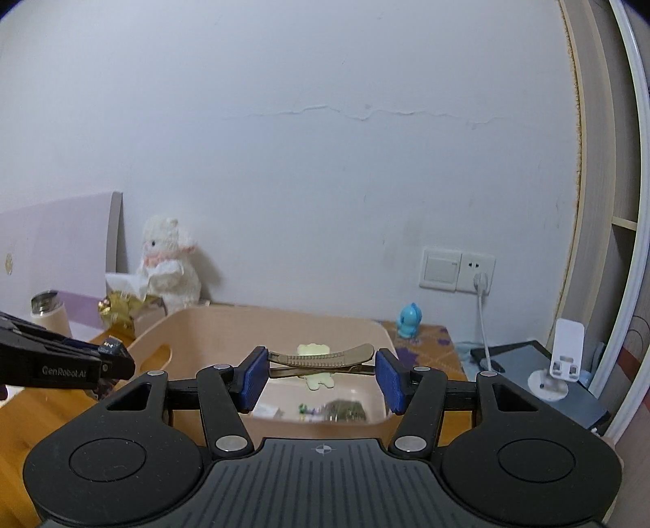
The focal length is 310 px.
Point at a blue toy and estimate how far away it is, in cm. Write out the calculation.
Pixel: (409, 319)
Edges: (402, 338), (415, 303)
Size in the image = √((415 - 402)² + (338 - 303)²) = 37 px
Actual size ≈ 7.6 cm
Depth = focal length · actual size / size in the image = 310 · 7.6 / 37 = 63.7 cm
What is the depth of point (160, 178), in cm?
66.2
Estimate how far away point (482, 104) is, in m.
0.503
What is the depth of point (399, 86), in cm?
52.4
